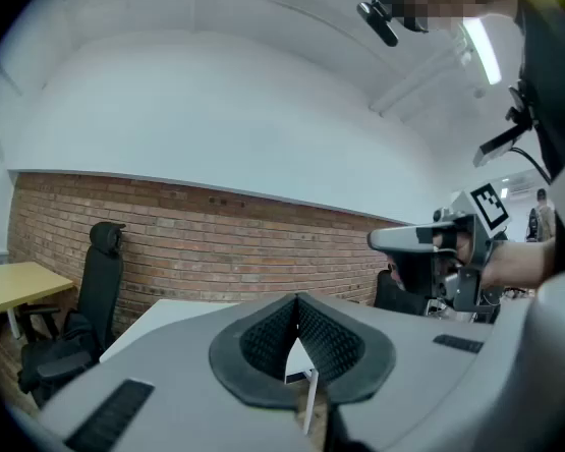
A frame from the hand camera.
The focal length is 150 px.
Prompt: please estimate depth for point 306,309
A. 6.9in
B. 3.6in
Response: B

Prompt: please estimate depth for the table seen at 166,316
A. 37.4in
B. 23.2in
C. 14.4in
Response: B

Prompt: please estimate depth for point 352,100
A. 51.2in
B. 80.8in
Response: A

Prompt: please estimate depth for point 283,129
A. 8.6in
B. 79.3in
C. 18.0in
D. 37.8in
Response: D

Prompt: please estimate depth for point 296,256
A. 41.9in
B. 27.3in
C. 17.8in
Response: A

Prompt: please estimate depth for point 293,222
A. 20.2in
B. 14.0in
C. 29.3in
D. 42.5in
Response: D

